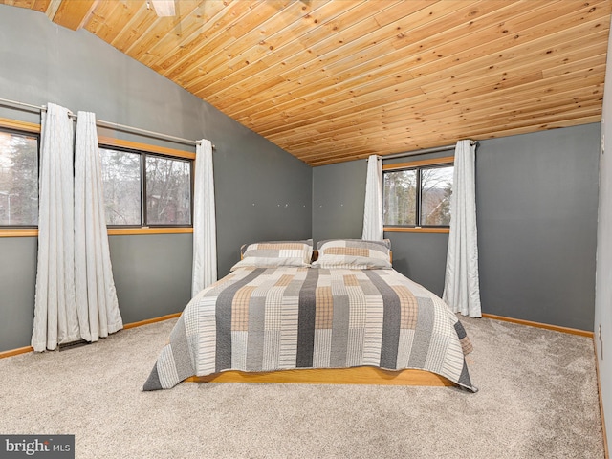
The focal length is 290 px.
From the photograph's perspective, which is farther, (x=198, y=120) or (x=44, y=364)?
(x=198, y=120)

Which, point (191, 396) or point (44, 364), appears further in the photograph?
point (44, 364)

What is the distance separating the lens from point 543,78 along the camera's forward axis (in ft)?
7.18

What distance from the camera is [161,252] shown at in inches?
120

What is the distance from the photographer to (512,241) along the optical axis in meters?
3.08

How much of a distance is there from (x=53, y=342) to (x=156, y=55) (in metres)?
2.59

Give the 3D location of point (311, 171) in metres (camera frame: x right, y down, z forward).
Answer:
(0.08, -0.92, 4.62)

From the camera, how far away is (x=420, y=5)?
1.76m

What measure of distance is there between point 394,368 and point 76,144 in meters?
3.02

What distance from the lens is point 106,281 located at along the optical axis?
2.56 meters

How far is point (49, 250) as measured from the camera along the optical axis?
227cm

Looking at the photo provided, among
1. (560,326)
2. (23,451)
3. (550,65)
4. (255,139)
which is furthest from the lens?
(255,139)

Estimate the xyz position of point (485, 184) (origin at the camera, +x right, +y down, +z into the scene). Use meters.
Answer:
(1.99, -0.50, 3.22)

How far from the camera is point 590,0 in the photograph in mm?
1576

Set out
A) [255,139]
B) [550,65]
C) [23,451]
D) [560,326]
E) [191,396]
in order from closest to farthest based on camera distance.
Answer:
[23,451] < [191,396] < [550,65] < [560,326] < [255,139]

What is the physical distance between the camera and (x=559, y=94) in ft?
7.64

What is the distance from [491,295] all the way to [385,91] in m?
2.44

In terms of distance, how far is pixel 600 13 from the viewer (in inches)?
64.4

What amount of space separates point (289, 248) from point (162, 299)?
4.75 feet

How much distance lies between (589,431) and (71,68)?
14.0 feet

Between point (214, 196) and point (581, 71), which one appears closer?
point (581, 71)

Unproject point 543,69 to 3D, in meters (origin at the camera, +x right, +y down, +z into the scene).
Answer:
(1.72, -1.16, 2.10)

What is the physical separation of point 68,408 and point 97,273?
1.22 m
